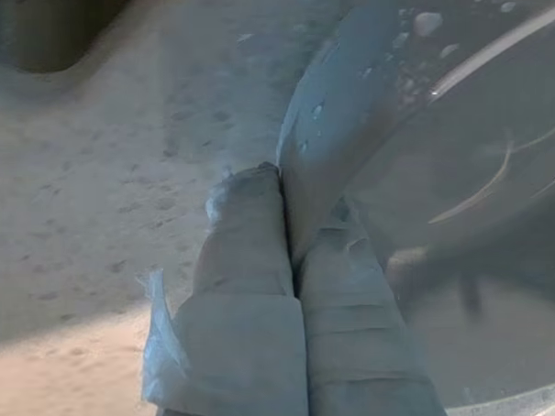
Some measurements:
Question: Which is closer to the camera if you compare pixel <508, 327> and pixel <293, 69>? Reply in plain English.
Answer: In the comparison between pixel <508, 327> and pixel <293, 69>, the closer to the camera is pixel <293, 69>.

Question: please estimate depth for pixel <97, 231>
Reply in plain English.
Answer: Measured from the camera, pixel <97, 231> is 147 millimeters away.

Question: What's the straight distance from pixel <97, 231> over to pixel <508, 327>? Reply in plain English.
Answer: Measured in 3D, the distance from pixel <97, 231> to pixel <508, 327> is 117 millimeters.

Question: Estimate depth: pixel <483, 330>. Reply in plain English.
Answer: Relative to the camera, pixel <483, 330> sits at a depth of 173 millimeters.

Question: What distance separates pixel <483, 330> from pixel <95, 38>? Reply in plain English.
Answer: distance from pixel <483, 330> to pixel <95, 38> is roughly 130 millimeters

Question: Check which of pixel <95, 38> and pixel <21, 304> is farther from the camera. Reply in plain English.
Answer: Between pixel <95, 38> and pixel <21, 304>, the more distant from the lens is pixel <21, 304>.

